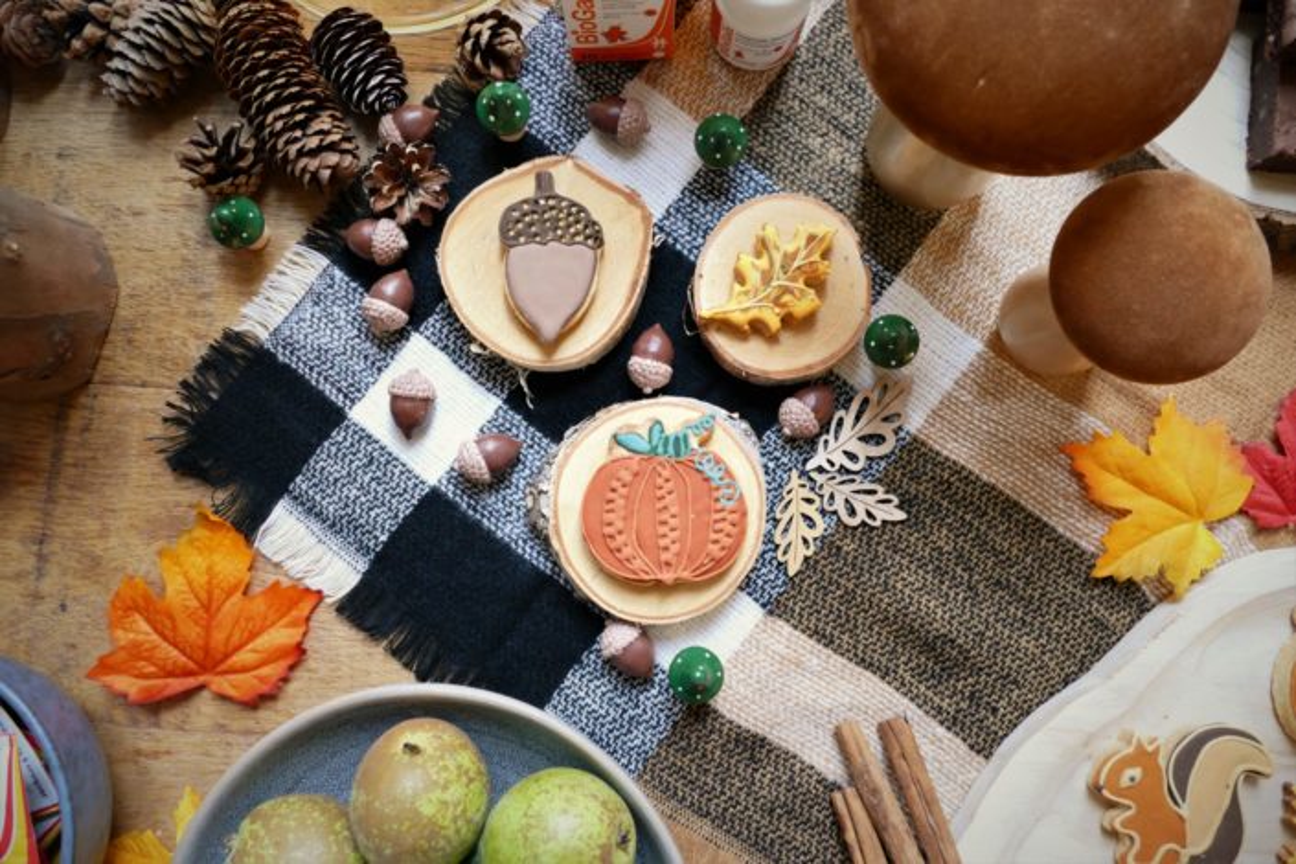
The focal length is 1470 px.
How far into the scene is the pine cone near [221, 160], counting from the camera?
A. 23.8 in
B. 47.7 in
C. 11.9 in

A

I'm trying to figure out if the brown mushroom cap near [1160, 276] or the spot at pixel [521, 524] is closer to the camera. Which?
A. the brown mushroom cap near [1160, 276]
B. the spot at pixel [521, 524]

A

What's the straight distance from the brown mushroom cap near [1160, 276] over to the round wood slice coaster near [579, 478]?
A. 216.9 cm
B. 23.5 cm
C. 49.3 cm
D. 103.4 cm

B

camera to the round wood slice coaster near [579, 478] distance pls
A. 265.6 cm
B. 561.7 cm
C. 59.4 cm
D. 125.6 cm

C

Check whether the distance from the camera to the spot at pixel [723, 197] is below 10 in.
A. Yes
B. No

B

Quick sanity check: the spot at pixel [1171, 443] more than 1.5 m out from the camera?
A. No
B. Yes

A

